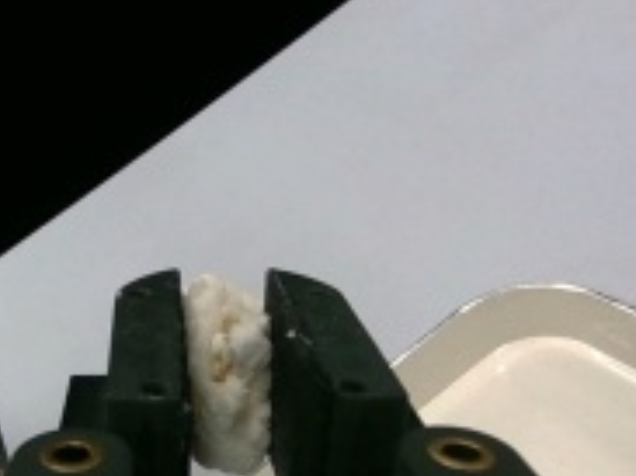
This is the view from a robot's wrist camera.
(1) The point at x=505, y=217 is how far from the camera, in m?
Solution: 0.322
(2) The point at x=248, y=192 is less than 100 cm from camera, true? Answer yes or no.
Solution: Yes.
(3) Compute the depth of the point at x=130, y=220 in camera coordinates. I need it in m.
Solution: 0.465
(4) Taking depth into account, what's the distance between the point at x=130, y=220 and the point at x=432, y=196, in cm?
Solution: 20.0
